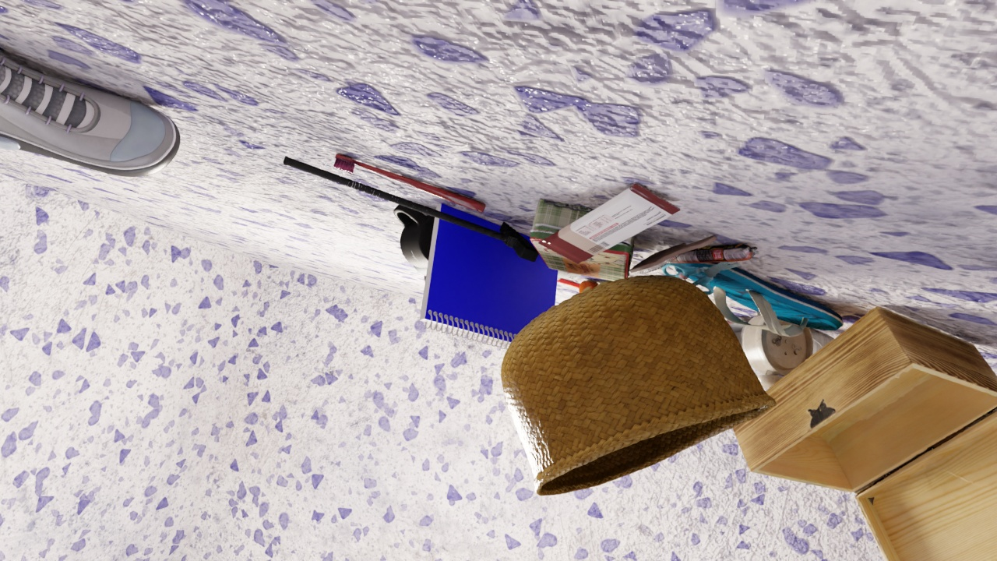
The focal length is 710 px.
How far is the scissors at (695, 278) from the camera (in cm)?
86.4
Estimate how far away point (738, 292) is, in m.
0.94
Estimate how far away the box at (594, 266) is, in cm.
87.3
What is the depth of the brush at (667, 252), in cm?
81.3
